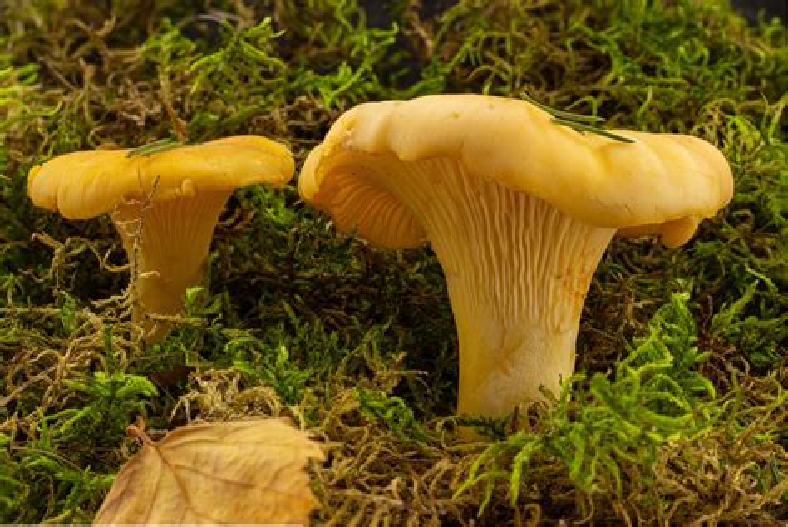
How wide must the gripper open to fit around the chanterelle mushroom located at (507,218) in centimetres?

6.6

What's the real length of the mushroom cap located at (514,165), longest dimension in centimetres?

6.5

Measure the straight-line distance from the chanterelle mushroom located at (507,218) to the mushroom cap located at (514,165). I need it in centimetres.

2.5

